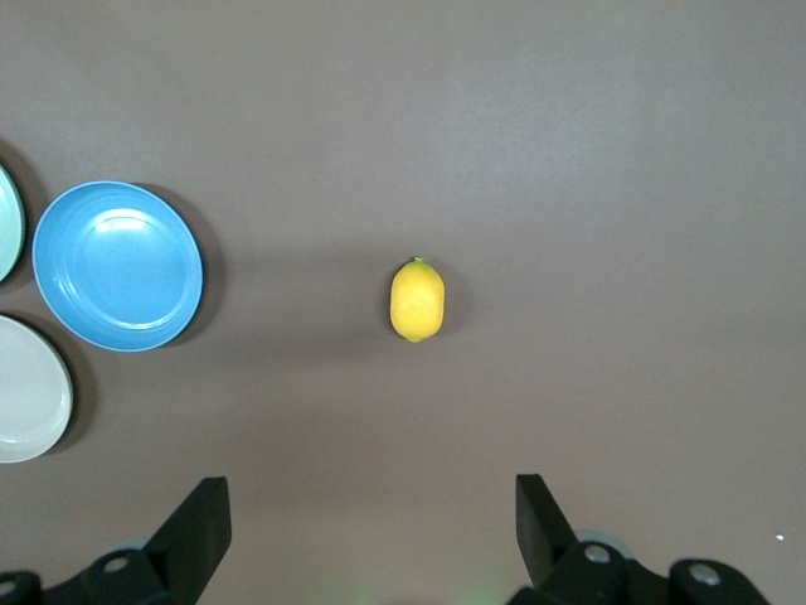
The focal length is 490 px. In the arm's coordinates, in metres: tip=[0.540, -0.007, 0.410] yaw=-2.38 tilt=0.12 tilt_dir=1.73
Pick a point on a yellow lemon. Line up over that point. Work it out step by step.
Yellow lemon: pixel (416, 300)
Going straight down, the gripper lands at: (415, 288)
Error right in the picture ≈ 0.001 m
Error up in the picture ≈ -0.012 m
Picture right, in the arm's axes = (cos(yaw), sin(yaw)) = (cos(-2.38), sin(-2.38)) = (-0.724, -0.690)
Picture up, in the arm's axes = (-sin(yaw), cos(yaw)) = (0.690, -0.724)
Move = error right × picture right + error up × picture up = 0.001 × (-0.724, -0.690) + (-0.012) × (0.690, -0.724) = (-0.009, 0.008) m
Target = tip + move = (0.540, -0.007) + (-0.009, 0.008) = (0.531, 0.001) m
Distance to move = √((-0.009)² + 0.008²) = 0.012 m
Lined up before moving (within 0.02 m)? 0.012 < 0.02, so yes
